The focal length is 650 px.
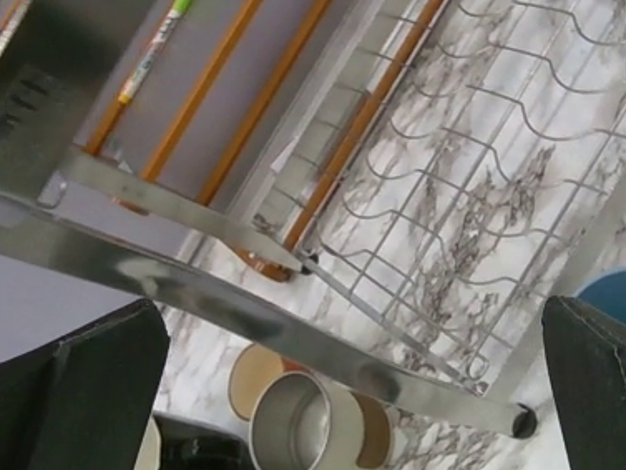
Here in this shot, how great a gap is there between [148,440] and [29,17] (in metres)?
0.386

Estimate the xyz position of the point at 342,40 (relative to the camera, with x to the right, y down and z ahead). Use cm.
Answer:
(3.4, -21.1, 70.7)

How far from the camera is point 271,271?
610 millimetres

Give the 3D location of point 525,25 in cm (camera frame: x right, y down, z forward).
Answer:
(18.2, -18.0, 54.0)

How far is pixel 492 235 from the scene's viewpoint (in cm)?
49.1

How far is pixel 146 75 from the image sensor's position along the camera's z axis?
633mm

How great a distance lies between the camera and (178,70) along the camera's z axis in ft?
2.102

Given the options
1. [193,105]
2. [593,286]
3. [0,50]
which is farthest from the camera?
[193,105]

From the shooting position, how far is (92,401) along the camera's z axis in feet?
0.382

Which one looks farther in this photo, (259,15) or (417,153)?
(259,15)

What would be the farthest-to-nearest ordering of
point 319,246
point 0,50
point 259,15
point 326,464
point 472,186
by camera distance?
point 259,15
point 319,246
point 472,186
point 326,464
point 0,50

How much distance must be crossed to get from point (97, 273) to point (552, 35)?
16.59 inches

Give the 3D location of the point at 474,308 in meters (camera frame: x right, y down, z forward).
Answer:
(0.122, 0.055, 0.481)

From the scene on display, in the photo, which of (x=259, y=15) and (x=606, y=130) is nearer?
(x=606, y=130)

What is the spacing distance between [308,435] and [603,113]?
0.332 m

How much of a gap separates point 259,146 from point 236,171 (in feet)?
0.126

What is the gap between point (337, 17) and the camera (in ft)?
2.378

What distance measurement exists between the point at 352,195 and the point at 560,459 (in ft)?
0.995

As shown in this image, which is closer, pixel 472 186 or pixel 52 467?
pixel 52 467

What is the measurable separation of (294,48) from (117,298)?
344 mm

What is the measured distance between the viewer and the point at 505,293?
0.466 meters

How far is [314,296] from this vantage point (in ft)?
1.972

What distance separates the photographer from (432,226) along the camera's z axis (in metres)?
0.535
